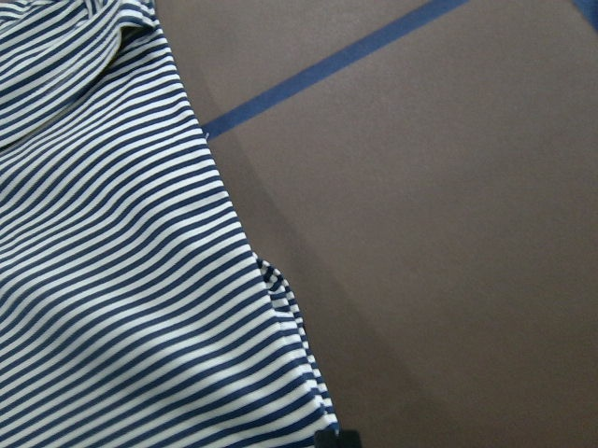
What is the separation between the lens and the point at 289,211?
208mm

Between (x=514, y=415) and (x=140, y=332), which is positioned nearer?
(x=514, y=415)

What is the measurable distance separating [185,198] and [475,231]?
13.2 centimetres

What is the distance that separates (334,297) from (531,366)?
8.4cm

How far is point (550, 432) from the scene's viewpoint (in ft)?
0.544

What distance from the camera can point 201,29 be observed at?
0.243m

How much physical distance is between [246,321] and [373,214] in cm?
7.4

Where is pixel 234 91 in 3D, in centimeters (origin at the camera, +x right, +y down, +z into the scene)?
(-3.5, -6.9, 22.9)

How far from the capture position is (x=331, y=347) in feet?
0.623

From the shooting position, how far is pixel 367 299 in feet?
0.627

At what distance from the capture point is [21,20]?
0.841ft

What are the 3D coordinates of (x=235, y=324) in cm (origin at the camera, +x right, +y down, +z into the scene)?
(-2.8, 4.4, 18.5)

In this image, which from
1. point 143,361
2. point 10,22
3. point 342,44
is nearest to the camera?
point 143,361

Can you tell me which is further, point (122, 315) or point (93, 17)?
point (93, 17)

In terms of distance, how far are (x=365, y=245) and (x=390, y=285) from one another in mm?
21

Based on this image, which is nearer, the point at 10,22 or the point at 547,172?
the point at 547,172

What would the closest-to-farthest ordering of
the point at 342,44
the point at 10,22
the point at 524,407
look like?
the point at 524,407
the point at 342,44
the point at 10,22

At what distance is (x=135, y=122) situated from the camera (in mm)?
222

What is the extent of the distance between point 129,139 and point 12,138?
3.28 inches

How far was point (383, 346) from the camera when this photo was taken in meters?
0.186

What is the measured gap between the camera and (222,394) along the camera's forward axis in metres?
0.177

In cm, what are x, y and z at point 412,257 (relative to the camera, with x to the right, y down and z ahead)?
(5.0, 1.5, 19.1)

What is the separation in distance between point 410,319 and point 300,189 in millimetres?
78
